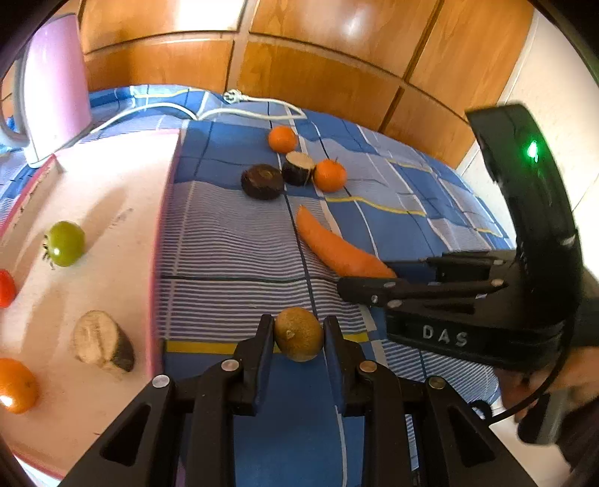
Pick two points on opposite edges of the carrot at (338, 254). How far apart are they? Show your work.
Actual size ≈ 2.4 cm
Edges: (329, 268), (347, 242)
Size in pixels = √((347 − 329)² + (268 − 242)²) = 32 px
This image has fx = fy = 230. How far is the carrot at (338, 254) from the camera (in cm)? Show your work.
Distance from the camera = focal length × actual size ÷ size in pixels = 230 × 2.4 ÷ 32 = 17.2 cm
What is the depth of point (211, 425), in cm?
4.8
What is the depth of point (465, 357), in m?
0.063
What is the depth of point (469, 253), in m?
0.133
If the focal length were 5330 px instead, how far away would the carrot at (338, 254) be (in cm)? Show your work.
Distance from the camera = focal length × actual size ÷ size in pixels = 5330 × 2.4 ÷ 32 = 399.8 cm
